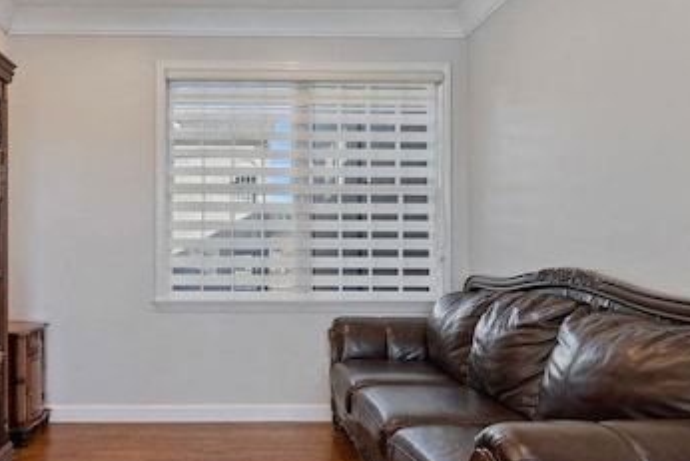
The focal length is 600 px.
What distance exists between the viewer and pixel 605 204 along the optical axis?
2.78 meters

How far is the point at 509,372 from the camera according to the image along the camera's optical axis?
2724 mm

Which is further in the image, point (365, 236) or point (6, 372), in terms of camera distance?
point (365, 236)

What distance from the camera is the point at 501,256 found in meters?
3.75

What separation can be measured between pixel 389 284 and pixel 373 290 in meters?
0.12

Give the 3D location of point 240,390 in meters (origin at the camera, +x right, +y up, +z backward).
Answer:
(-0.70, -1.05, -3.87)

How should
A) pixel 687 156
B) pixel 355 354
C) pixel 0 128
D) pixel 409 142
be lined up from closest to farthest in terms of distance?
pixel 687 156 < pixel 0 128 < pixel 355 354 < pixel 409 142

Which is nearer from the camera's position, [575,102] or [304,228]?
[575,102]

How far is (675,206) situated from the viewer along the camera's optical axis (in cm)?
239

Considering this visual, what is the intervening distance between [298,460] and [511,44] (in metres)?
2.59

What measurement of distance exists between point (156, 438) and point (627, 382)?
2570mm

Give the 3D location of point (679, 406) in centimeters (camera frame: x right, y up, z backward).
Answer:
(91, -50, -188)

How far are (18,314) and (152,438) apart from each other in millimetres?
1201

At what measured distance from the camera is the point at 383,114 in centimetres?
418

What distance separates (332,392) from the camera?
3.72 m

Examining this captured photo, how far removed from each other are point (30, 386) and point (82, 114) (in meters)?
1.75

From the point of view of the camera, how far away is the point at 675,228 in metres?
2.39

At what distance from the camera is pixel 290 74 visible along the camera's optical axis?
3.98 m

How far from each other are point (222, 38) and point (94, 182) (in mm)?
1265

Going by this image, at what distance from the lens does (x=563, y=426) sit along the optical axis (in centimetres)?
163

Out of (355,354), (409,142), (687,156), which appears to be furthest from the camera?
(409,142)

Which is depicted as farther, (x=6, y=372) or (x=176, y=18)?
(x=176, y=18)

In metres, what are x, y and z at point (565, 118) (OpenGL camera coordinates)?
(1.01, 0.52, -3.10)
